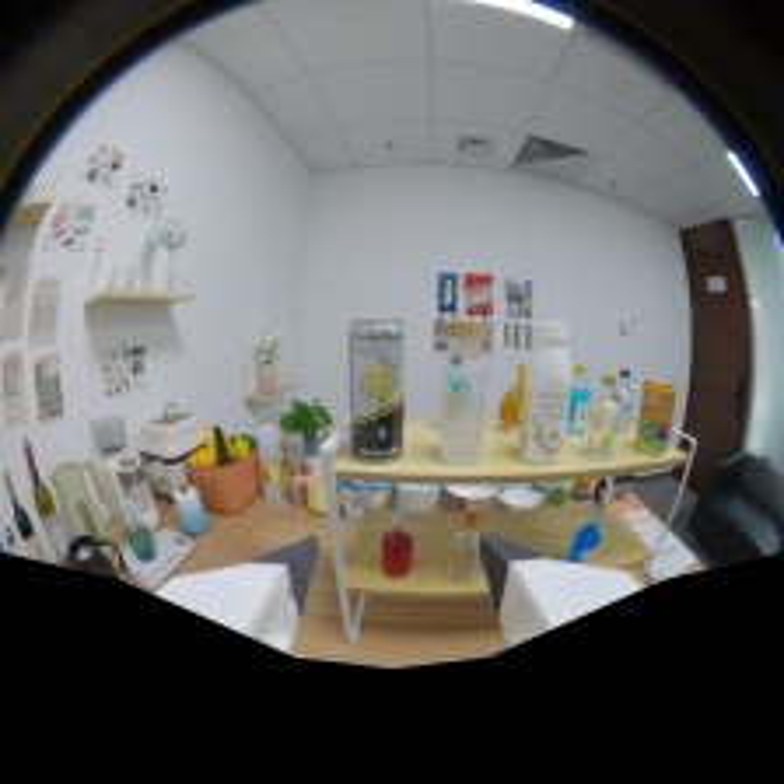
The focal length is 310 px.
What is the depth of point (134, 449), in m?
0.685
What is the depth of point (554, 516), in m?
0.457
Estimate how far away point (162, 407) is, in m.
0.829
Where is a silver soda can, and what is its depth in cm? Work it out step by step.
Position in the image: (372, 344)
Edge pixels: (378, 320), (378, 460)
Span in the image = 460 - 320 = 140 px
Physical span ≈ 13.7 cm
Depth = focal length * physical span / span in the image = 310 * 13.7 / 140 = 30.3 cm
